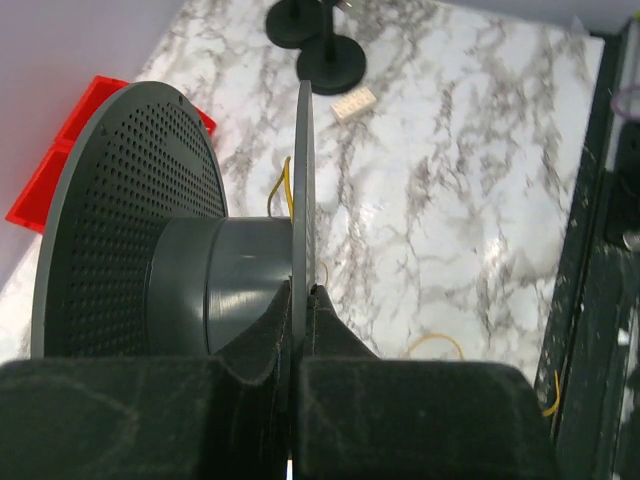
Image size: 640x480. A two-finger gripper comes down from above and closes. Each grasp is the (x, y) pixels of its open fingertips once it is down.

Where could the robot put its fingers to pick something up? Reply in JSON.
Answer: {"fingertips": [[328, 120], [381, 103]]}

